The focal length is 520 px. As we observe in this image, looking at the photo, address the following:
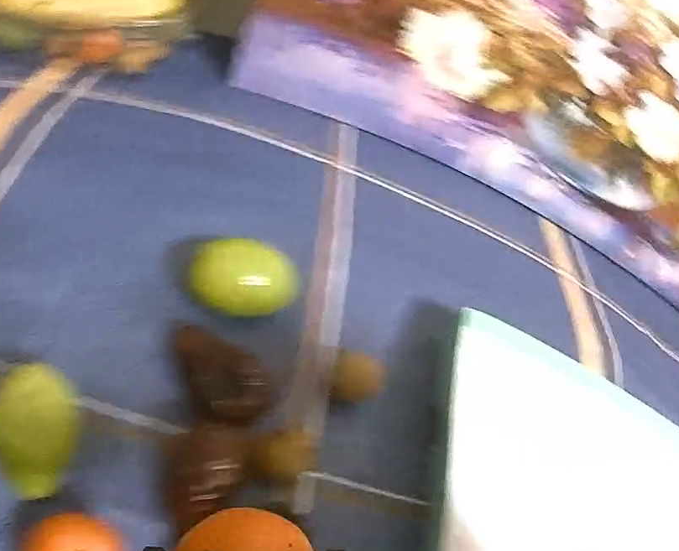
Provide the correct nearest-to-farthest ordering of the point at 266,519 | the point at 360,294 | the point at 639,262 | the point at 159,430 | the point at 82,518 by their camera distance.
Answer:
the point at 266,519 → the point at 82,518 → the point at 159,430 → the point at 360,294 → the point at 639,262

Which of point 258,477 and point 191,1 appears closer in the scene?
point 258,477

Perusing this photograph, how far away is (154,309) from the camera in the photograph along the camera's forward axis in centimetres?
23.7

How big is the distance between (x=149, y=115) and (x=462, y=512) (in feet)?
1.031

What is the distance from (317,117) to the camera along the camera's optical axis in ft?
1.334

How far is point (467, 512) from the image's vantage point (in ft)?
0.771

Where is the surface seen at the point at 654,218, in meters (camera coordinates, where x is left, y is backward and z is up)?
(-0.315, -0.450, 0.080)

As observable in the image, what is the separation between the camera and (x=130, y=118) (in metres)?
0.324

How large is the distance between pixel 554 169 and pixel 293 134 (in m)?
0.230

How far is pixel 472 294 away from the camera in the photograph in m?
0.335

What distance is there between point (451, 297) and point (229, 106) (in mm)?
210

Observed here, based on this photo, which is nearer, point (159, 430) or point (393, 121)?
point (159, 430)

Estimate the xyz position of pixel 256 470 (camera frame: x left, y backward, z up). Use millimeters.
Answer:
(34, -202, -81)

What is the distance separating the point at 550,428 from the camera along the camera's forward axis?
11.67 inches

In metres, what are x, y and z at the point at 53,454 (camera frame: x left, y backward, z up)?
(0.103, -0.157, -0.061)

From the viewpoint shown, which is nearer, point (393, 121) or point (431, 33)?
point (431, 33)

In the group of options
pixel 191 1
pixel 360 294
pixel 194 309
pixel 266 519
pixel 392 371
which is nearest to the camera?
pixel 266 519

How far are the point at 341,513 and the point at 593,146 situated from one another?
383mm

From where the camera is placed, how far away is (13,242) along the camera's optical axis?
0.229 m

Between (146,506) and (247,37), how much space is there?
34.2 centimetres

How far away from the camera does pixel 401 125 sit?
41.8 cm

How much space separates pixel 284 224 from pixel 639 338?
33.8cm

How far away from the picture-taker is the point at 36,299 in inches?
8.47
